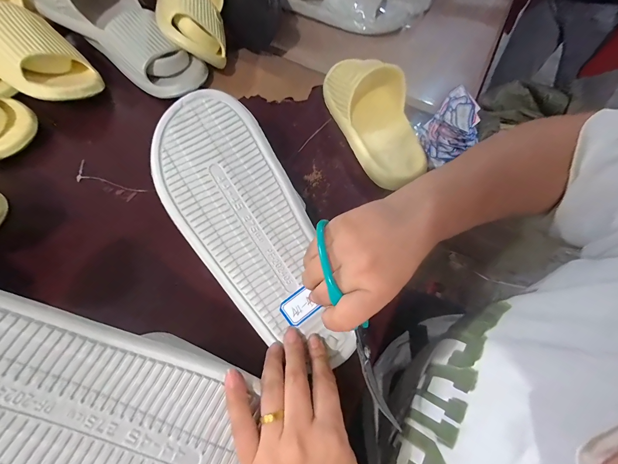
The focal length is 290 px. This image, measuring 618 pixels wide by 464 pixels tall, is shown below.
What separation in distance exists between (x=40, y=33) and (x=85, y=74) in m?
0.070

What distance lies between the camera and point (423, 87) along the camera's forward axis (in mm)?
701

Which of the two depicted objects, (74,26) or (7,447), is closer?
(7,447)

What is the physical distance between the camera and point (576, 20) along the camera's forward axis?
3.010 ft

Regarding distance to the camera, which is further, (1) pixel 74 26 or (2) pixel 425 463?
(1) pixel 74 26

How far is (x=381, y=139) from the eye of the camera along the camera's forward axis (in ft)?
1.306

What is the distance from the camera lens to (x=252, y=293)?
266mm

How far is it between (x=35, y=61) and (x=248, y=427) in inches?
19.57

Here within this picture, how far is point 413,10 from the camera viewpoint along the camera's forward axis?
549mm

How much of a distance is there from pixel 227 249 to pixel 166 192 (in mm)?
79

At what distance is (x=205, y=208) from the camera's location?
0.276m

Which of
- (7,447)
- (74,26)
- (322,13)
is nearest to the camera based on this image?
(7,447)

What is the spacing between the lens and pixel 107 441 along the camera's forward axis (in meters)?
0.180

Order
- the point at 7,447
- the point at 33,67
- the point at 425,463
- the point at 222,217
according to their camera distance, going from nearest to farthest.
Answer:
the point at 7,447
the point at 425,463
the point at 222,217
the point at 33,67

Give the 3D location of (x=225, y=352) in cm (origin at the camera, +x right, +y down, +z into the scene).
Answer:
(-7.4, 10.6, 25.6)

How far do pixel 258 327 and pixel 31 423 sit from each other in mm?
150

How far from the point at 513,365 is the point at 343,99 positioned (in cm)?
35.5

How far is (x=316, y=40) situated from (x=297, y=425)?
0.597 metres

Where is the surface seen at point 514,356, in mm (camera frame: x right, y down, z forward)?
(138, 83, 195)

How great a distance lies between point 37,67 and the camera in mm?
373

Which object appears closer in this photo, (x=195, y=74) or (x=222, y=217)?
(x=222, y=217)

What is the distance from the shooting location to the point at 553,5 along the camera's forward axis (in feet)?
3.001

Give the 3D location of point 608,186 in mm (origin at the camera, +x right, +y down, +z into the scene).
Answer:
(228, -35, 221)
